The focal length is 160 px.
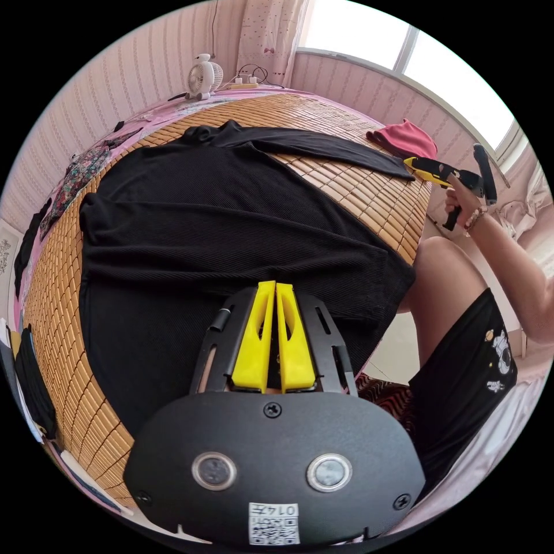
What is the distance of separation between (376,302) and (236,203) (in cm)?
24.4

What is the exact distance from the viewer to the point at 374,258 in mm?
213

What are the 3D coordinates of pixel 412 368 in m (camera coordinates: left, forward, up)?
(-0.846, 0.735, -0.549)

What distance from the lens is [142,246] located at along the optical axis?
0.625ft

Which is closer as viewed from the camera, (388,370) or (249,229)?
(249,229)

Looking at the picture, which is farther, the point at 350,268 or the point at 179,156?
the point at 179,156

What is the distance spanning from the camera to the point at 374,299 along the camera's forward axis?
7.64 inches

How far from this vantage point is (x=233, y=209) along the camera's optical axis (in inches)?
8.60

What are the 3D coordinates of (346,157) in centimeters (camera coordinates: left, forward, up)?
(-15.8, 29.9, 29.7)

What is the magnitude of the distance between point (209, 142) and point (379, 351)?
1130 millimetres

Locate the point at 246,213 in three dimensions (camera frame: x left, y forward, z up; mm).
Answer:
(47, 216, 97)

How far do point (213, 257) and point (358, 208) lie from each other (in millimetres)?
253

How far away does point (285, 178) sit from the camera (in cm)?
24.6

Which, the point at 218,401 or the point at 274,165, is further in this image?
the point at 274,165

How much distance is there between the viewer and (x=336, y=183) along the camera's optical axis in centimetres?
26.7

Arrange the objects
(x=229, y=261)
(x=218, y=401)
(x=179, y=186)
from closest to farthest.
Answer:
(x=218, y=401) → (x=229, y=261) → (x=179, y=186)

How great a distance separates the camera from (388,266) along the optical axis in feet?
0.70

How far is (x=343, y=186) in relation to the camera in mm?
267

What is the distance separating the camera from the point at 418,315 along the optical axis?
0.26 metres

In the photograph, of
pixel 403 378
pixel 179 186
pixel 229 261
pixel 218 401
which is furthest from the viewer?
pixel 403 378

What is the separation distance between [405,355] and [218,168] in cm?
122.7

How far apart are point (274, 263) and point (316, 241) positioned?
0.213 ft

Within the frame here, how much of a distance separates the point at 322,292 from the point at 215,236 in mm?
157
